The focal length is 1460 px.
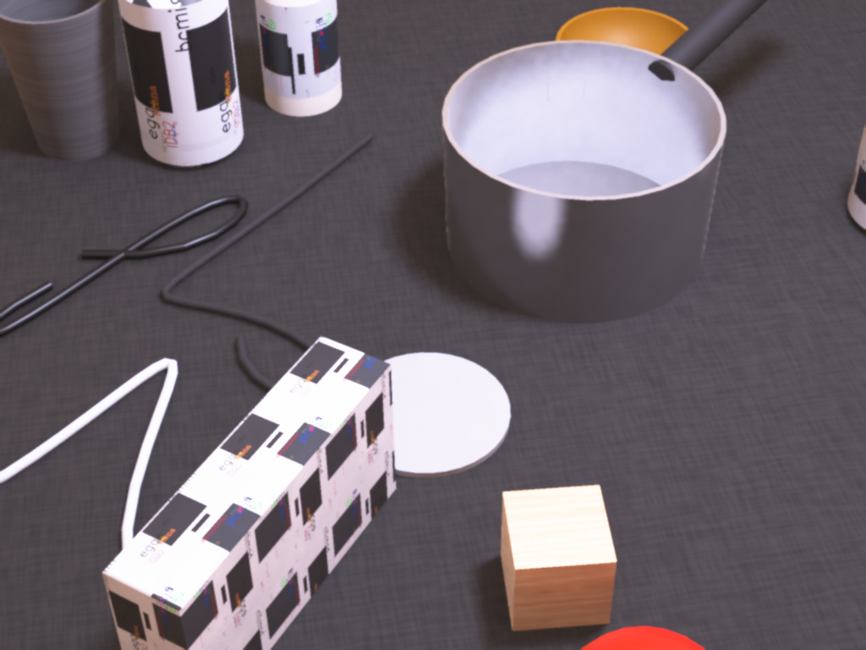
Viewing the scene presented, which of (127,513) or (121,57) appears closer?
(127,513)

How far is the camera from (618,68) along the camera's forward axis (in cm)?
94.4

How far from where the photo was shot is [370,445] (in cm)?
73.2

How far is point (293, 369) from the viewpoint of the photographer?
0.717 m

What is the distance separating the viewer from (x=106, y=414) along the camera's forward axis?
32.55 inches

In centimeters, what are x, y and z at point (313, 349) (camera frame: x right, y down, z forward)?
(-6.0, 1.2, 72.8)

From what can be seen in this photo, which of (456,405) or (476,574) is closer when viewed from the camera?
(476,574)

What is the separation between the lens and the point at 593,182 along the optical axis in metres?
0.979

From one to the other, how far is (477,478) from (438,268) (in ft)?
0.584

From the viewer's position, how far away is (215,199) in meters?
0.965

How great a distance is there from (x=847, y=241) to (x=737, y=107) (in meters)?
0.162

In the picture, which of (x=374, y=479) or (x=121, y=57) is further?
(x=121, y=57)

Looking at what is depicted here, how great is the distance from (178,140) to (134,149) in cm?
5.4

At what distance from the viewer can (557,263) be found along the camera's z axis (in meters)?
0.849

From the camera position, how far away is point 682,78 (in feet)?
3.005

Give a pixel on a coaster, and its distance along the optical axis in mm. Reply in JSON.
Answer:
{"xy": [445, 414], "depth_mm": 819}

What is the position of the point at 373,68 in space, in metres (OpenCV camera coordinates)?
(-0.045, -0.192, 1.093)

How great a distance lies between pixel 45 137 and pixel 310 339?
268mm
